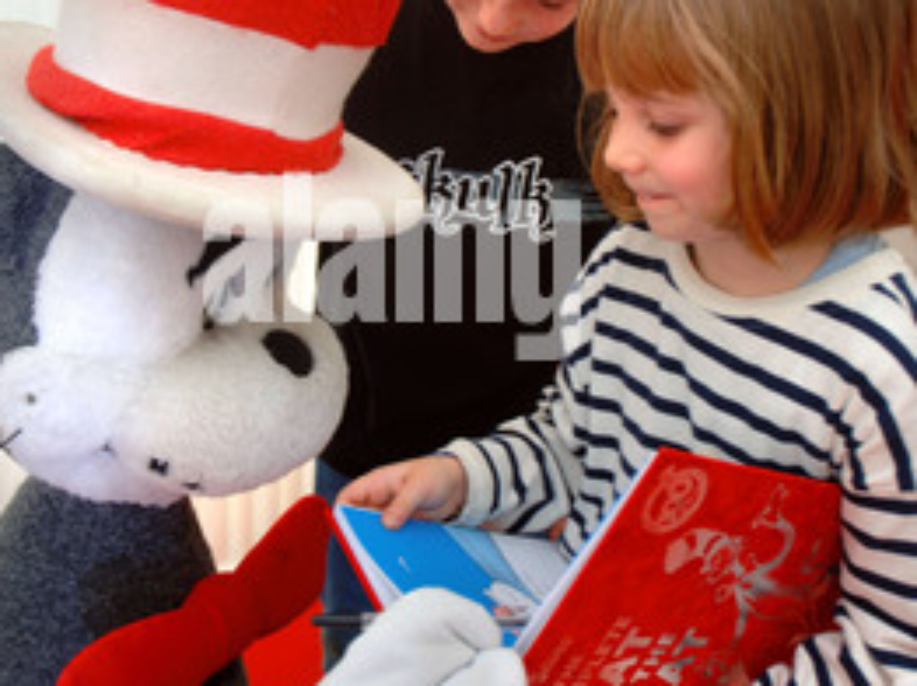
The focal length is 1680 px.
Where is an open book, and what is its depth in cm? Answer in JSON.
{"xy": [635, 589], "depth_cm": 87.6}
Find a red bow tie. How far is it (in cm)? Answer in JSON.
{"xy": [187, 645], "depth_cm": 90.4}
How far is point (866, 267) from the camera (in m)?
0.95
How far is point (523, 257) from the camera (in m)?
1.27
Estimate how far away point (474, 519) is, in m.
1.11
